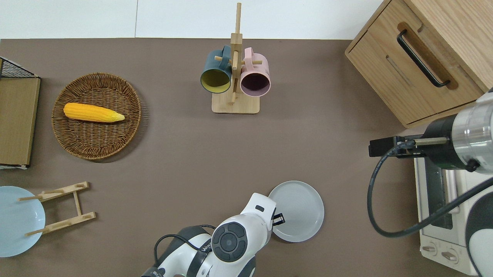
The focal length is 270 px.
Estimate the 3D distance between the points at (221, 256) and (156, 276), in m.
0.125
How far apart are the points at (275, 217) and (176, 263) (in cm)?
31.5
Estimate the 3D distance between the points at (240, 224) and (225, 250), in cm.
5.3
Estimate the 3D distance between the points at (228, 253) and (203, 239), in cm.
10.1
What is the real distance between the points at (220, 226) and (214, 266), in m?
0.075
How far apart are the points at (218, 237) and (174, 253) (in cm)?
11.2
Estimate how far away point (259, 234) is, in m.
0.539
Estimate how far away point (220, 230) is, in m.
0.504
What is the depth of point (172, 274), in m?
0.533
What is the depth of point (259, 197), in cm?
64.5
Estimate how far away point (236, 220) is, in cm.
51.8
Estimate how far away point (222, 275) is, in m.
0.502
